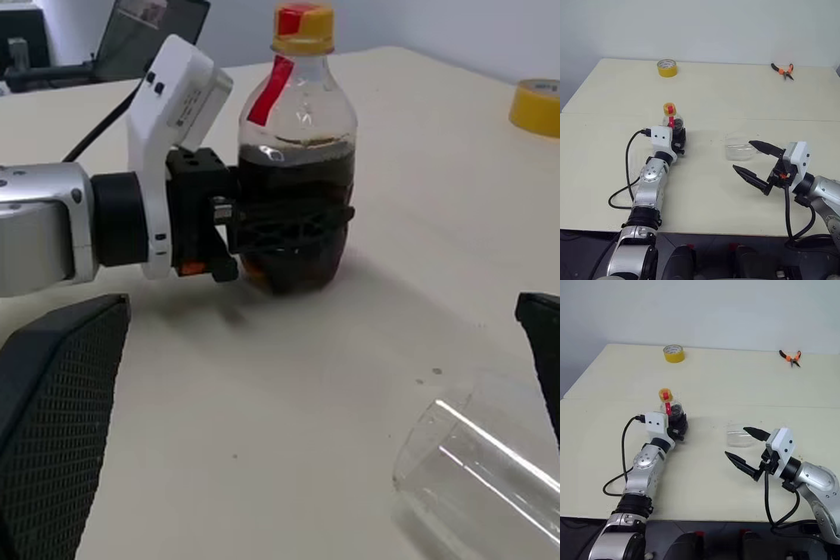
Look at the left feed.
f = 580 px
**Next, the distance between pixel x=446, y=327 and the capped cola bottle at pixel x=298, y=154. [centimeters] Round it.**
Close to 13 centimeters.

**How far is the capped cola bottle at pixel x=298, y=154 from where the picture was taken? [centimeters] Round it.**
Roughly 30 centimeters.

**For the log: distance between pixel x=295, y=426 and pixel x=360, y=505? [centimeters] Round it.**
They're about 5 centimeters apart.

